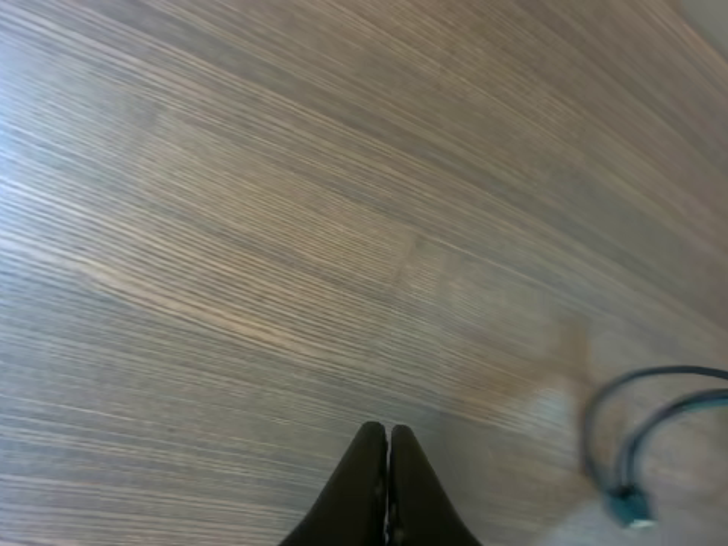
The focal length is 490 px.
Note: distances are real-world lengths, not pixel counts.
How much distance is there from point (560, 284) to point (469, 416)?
0.122 meters

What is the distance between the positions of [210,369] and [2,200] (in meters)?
0.126

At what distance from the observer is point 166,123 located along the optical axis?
263mm

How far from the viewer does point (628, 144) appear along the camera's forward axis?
0.391 m

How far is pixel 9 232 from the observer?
239mm

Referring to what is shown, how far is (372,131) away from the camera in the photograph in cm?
30.6

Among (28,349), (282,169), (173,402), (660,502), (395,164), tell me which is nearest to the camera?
(28,349)

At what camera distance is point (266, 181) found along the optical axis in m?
0.283

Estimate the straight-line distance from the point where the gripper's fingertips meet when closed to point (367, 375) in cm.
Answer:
21.4

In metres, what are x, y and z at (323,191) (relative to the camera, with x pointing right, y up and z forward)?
(-0.024, 0.048, 0.296)

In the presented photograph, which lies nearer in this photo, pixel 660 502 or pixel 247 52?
pixel 247 52

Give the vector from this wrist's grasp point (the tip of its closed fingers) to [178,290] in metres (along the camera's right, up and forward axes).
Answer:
(-0.103, 0.025, 0.171)

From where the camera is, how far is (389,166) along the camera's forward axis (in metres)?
0.311

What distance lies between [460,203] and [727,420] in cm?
35.7

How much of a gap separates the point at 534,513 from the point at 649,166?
296 millimetres

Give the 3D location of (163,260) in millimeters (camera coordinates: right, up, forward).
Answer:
(-105, 7, 263)

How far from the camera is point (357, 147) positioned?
30.3cm

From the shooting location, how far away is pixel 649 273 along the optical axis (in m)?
0.402

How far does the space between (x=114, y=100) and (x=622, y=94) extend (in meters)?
0.367

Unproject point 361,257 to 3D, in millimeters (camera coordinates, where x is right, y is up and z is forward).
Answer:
(-1, 10, 305)

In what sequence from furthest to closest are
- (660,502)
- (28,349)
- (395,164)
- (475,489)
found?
(660,502) > (475,489) > (395,164) > (28,349)

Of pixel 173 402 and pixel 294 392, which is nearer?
pixel 173 402

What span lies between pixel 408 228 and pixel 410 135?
6.0 cm

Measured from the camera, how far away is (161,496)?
264 mm

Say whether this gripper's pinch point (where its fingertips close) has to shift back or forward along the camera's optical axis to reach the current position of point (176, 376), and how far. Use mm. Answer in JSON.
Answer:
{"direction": "forward", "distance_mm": 171}

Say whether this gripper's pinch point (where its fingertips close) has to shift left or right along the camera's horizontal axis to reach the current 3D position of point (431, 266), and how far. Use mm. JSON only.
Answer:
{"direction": "right", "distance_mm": 40}
